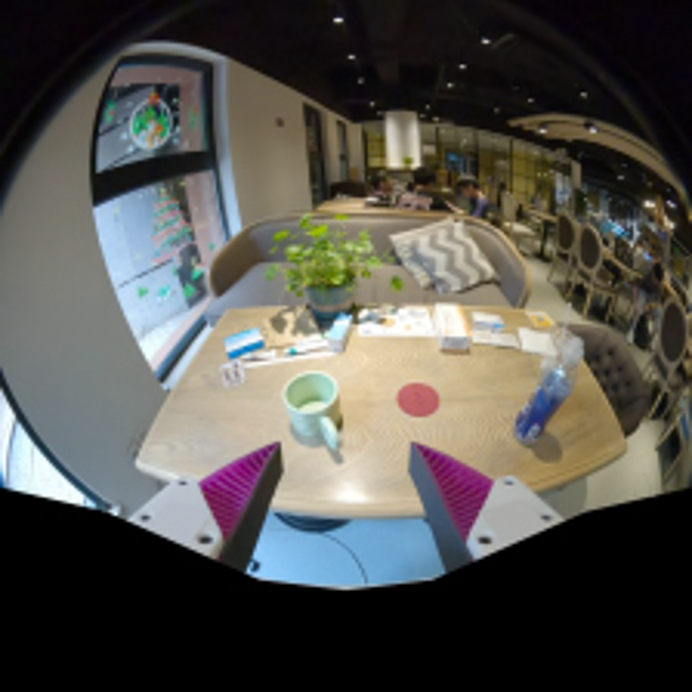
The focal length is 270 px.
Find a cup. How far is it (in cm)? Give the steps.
Location: (310, 400)
Endpoints: (312, 372), (312, 437)
Size in the image = 437 - 372 = 65 px
True size ≈ 12.5 cm
Distance from the camera = focal length × true size / size in the image = 270 × 12.5 / 65 = 51.9 cm
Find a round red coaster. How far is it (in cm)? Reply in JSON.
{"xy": [415, 400], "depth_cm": 54.5}
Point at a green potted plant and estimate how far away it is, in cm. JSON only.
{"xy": [322, 264], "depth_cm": 67.9}
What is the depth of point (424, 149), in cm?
471.7
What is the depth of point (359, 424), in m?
0.508
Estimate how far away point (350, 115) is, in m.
4.191
